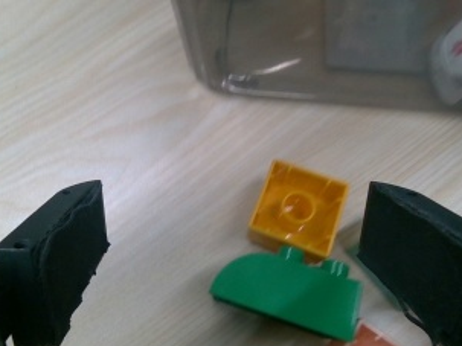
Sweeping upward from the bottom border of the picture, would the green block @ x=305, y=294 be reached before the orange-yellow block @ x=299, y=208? yes
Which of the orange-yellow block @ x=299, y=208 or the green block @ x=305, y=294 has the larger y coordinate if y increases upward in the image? the orange-yellow block
